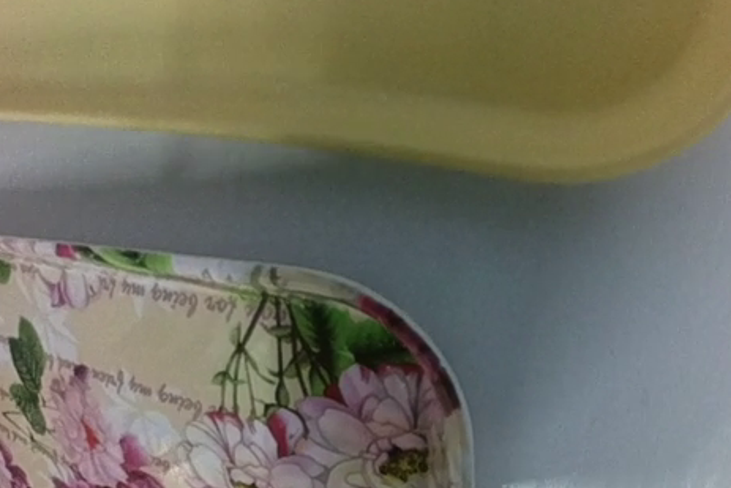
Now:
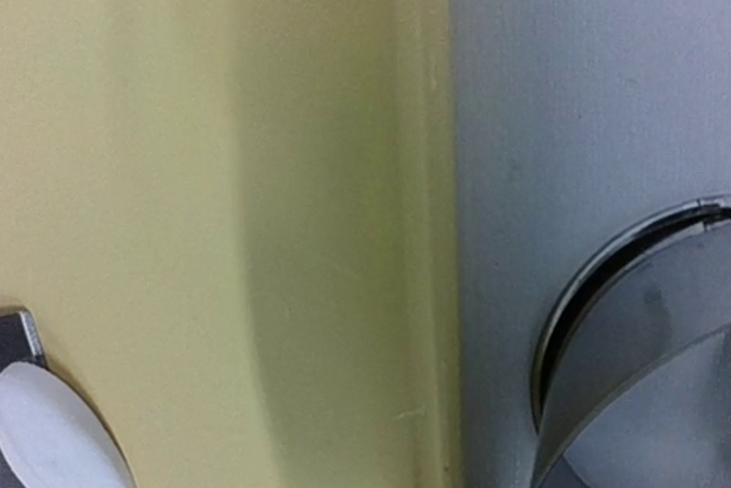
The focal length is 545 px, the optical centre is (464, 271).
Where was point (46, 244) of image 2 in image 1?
out of view
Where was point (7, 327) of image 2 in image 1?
out of view
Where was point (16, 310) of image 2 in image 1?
out of view
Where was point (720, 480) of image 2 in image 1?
out of view
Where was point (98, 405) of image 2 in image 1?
out of view
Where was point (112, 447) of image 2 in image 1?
out of view
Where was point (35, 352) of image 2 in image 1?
out of view
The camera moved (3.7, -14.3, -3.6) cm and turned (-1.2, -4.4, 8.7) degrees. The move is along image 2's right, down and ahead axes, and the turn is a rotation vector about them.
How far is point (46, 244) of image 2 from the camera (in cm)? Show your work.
In image 1: out of view, so can't triangulate
Depth ~ 9.3 cm
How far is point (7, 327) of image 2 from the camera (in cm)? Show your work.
In image 1: out of view, so can't triangulate
Depth ~ 10.5 cm
